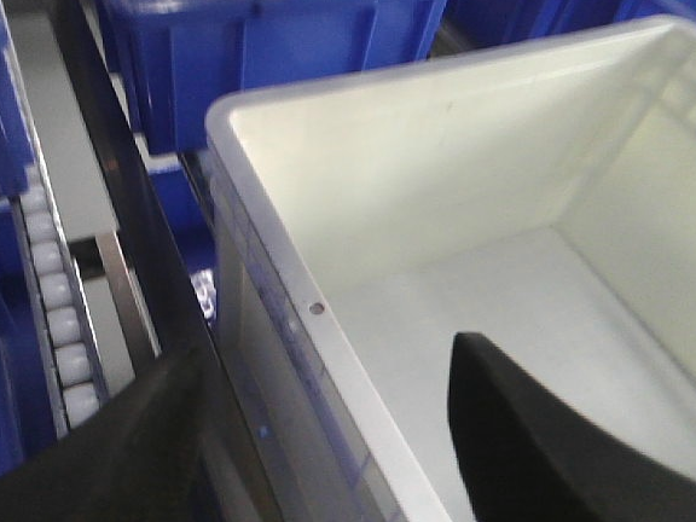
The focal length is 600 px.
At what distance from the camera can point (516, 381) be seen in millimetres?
100

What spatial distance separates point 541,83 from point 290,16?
9.13 inches

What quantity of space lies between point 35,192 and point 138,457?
53.7cm

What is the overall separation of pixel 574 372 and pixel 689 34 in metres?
0.28

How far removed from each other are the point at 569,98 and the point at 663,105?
0.284 ft

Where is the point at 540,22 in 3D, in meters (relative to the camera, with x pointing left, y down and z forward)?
(-0.227, -0.282, 0.704)

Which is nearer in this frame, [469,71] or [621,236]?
[469,71]

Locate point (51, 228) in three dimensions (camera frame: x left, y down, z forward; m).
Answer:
(0.264, -0.029, 0.526)

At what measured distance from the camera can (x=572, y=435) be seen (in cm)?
8.4

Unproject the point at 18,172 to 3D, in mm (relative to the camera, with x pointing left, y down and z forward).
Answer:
(291, -79, 519)

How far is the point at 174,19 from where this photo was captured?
0.47 metres

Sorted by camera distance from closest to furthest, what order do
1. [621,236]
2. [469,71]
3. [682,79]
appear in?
1. [469,71]
2. [682,79]
3. [621,236]

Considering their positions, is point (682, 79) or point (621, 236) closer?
point (682, 79)

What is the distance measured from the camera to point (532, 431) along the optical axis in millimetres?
85

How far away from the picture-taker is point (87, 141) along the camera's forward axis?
1.952ft

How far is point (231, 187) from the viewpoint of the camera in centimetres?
29.7

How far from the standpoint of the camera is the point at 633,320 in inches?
21.50

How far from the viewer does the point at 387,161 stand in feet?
1.35

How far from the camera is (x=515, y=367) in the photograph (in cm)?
10.5

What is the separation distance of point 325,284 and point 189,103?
8.58 inches

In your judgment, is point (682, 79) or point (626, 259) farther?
point (626, 259)

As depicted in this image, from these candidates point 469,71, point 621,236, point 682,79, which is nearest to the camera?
point 469,71

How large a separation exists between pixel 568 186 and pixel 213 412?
37.9 cm
